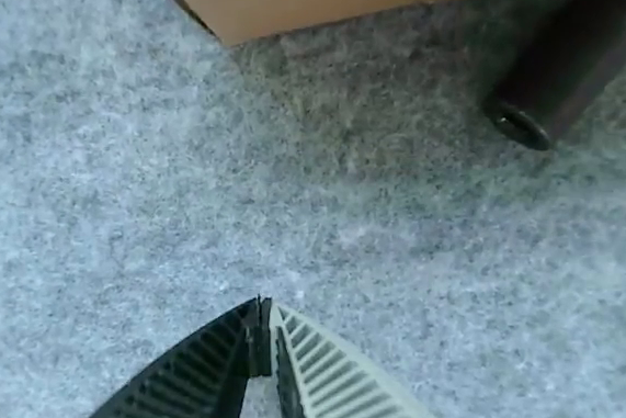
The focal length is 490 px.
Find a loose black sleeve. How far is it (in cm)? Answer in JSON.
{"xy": [561, 70], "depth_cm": 10.1}
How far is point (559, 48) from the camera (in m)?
0.102
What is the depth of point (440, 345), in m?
0.124
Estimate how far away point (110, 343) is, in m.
0.132
